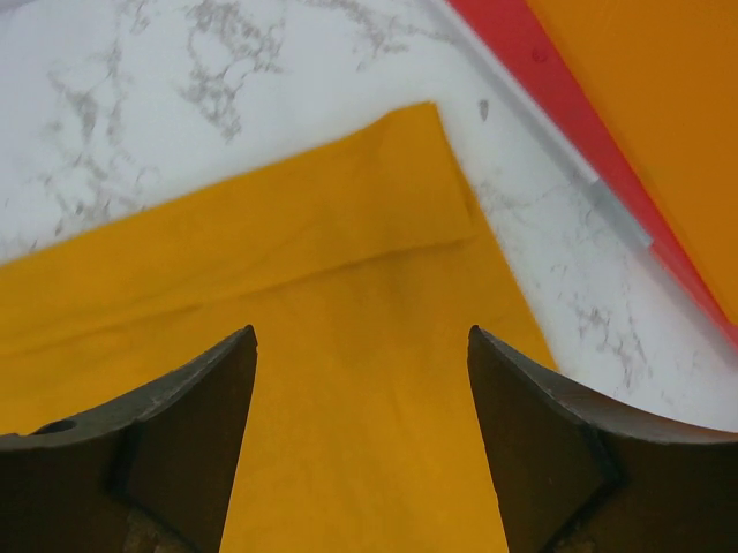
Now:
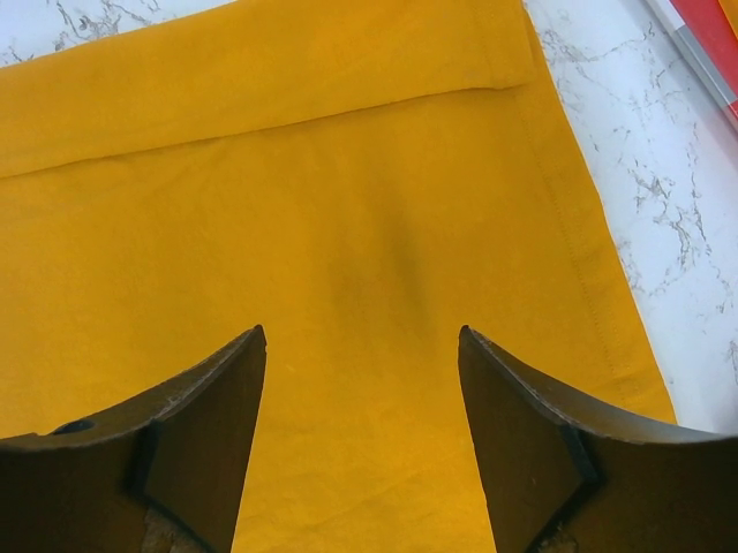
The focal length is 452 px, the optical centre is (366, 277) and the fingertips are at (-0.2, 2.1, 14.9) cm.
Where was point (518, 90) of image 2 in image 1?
[461, 243]
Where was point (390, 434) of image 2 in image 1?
out of view
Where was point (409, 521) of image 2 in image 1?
out of view
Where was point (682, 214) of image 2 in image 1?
[622, 340]
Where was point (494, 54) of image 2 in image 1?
[435, 214]
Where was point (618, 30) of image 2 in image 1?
[546, 178]
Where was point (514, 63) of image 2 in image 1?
[453, 222]
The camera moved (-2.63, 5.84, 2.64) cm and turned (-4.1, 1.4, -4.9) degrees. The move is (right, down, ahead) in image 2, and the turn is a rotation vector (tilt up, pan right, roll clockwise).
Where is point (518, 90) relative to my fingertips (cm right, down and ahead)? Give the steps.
Same point in image 1: (461, 243)
Lens distortion: small
Corrected for the turn = (461, 243) rotated by (4.1, -1.4, 4.9) degrees = (454, 218)
Parallax in y = 218 - 90 = 128 px
Pixels from centre = 218 - 277 = -59 px
Depth = (focal length * move down - pixels from centre * move ahead) / parallax = (452 * 5.84 - (-59) * 2.64) / 128 = (2639.68 - (-155.76)) / 128 = 2795.44 / 128 = 21.8 cm
Right of the camera = (x - centre x) * depth / focal length = (518 - 366) * 21.8 / 452 = 7.3 cm
Down from the camera = (y - centre y) * depth / focal length = (90 - 277) * 21.8 / 452 = -9.0 cm
Offset = (right, down, depth) - fingertips = (7.3, -9.0, 21.8) - (-0.2, 2.1, 14.9) = (7.5, -11.1, 6.9) cm
Would the fingertips close on that exact spot? no
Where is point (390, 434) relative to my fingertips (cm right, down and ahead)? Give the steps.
Same point in image 1: out of view, so can't triangulate
Depth by eye ~ 21.6 cm
Right of the camera = (x - centre x) * depth / focal length = (390 - 366) * 21.6 / 452 = 1.1 cm
Down from the camera = (y - centre y) * depth / focal length = (434 - 277) * 21.6 / 452 = 7.5 cm
Offset = (right, down, depth) - fingertips = (1.1, 7.5, 21.6) - (-0.2, 2.1, 14.9) = (1.3, 5.4, 6.7) cm
Would the fingertips close on that exact spot? no
